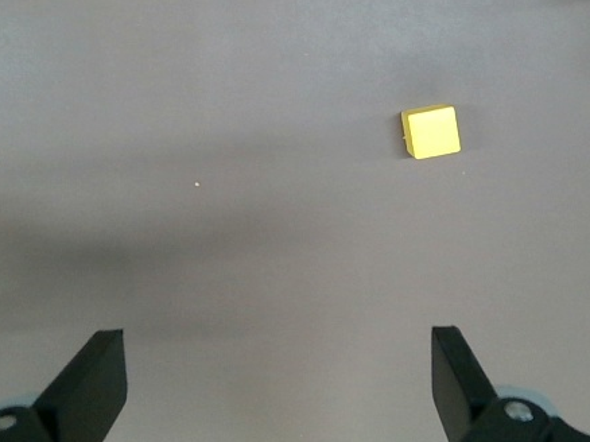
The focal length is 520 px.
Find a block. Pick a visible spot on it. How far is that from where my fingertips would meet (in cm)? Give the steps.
Where the fingertips would meet: at (278, 337), depth ~ 16.4 cm
Block: at (431, 131), depth ~ 54.5 cm
Ahead = object depth - fingertip depth = 54.5 - 16.4 = 38.1 cm
Right of the fingertips ~ 13.4 cm
Down from the fingertips ~ -7.7 cm
Total distance = sqrt(ahead**2 + right**2 + down**2) = sqrt(38.1**2 + 13.4**2 + (-7.7)**2) = 41.1 cm
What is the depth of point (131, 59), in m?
0.584
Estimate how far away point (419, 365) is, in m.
0.633
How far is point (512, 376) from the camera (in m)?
0.634
